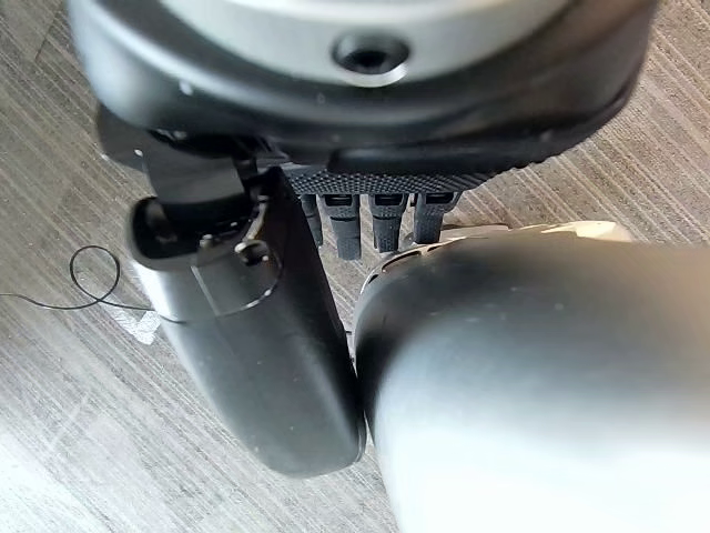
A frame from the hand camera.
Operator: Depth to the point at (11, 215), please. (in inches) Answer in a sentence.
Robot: The range from the camera to the point at (11, 215) is 30.9 inches.
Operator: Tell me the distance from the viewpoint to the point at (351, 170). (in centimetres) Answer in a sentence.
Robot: The point at (351, 170) has a depth from the camera of 7.0 centimetres.
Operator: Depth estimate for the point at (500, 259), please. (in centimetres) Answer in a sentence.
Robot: Along the camera's viewing axis, the point at (500, 259) is 8.4 centimetres out.
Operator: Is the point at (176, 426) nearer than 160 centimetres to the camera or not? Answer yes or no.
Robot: Yes.
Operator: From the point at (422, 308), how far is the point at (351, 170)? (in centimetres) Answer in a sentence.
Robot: The distance of the point at (422, 308) from the point at (351, 170) is about 3.9 centimetres.
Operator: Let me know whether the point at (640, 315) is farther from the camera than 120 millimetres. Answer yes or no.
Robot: No.
